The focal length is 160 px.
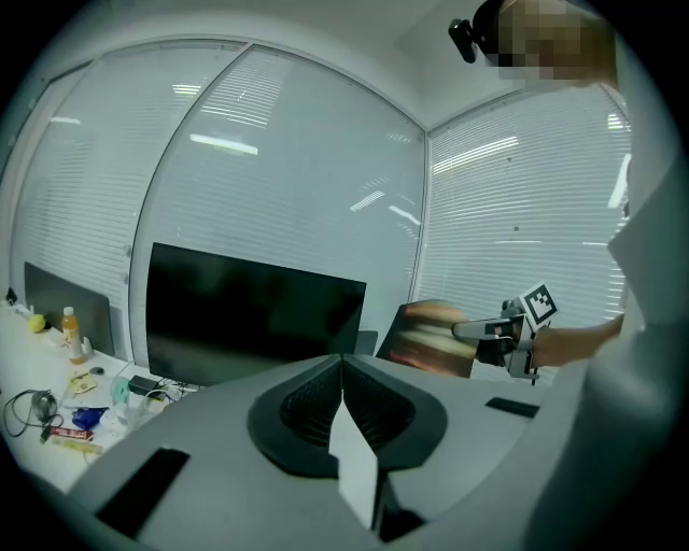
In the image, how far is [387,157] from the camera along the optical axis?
75.2 cm

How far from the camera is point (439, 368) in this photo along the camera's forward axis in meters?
0.243

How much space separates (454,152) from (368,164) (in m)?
0.597

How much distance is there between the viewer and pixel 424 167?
0.904 m

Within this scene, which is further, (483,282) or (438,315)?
(483,282)

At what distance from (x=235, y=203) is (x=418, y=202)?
3.063ft

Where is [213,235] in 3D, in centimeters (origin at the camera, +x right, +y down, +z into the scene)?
(-42.9, -13.4, 44.7)

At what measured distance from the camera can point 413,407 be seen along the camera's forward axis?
0.158 feet

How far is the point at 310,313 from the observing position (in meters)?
0.429

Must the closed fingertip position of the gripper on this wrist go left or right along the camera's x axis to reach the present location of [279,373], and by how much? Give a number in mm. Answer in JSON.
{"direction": "left", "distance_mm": 41}

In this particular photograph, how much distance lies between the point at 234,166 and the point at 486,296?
1.110m

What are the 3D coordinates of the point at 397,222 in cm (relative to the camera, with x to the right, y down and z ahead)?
(28.4, -28.0, 80.4)

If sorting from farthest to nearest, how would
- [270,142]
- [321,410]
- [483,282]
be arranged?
1. [483,282]
2. [270,142]
3. [321,410]

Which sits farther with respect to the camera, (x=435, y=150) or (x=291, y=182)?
(x=435, y=150)

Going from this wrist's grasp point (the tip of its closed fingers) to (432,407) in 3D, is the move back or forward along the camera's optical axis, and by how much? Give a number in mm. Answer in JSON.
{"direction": "back", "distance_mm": 65}

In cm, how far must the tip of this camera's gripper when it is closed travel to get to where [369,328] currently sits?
69.5

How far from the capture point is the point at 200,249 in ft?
1.411

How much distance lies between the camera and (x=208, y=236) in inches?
17.27

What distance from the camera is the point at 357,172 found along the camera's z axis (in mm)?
678

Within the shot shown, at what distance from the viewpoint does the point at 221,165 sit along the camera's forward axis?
0.428 m

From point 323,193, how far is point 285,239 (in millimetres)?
245

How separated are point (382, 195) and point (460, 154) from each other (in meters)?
0.590

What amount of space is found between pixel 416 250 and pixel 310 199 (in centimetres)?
63.5

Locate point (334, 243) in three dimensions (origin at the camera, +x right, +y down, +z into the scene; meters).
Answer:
(-0.037, -0.129, 0.649)

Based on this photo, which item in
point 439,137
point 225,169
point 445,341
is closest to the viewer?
point 445,341

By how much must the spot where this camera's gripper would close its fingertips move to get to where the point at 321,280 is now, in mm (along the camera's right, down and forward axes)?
(-68, -40, 329)

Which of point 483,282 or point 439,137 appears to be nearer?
point 483,282
